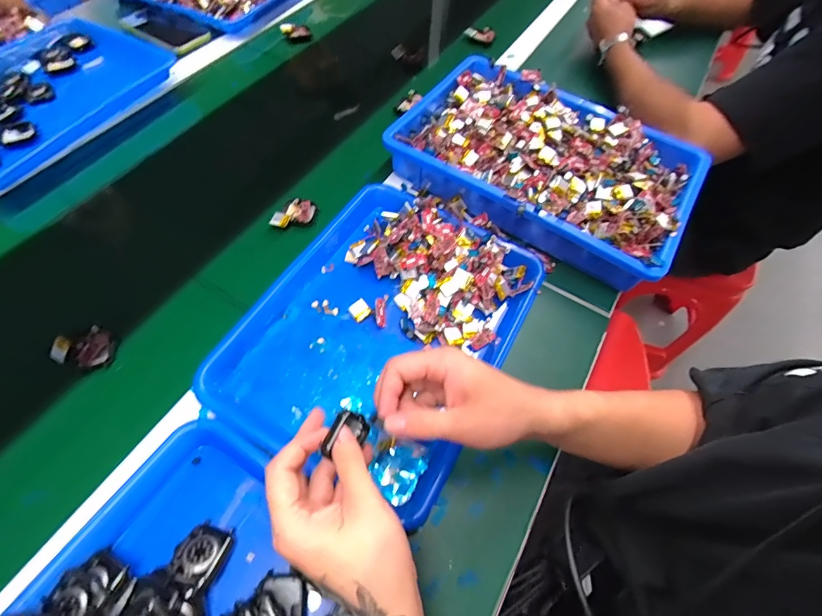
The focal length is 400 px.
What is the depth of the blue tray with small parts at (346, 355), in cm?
43.0
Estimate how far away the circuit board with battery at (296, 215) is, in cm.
51.7
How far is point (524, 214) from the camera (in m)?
0.503
